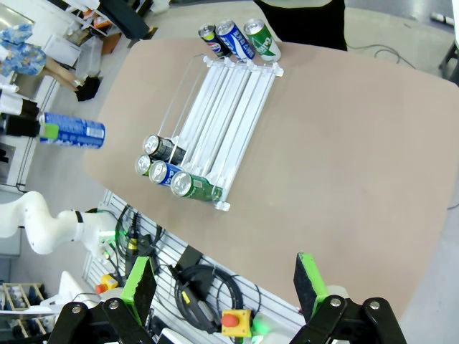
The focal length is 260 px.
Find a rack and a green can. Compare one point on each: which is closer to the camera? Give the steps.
Rack: pixel (214, 132), depth ≈ 67.1 cm
Green can: pixel (188, 185), depth ≈ 51.0 cm
Comparison: 51.0 < 67.1
Answer: green can
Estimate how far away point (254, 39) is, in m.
0.54
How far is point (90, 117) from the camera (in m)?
2.66
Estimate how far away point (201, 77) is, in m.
0.74
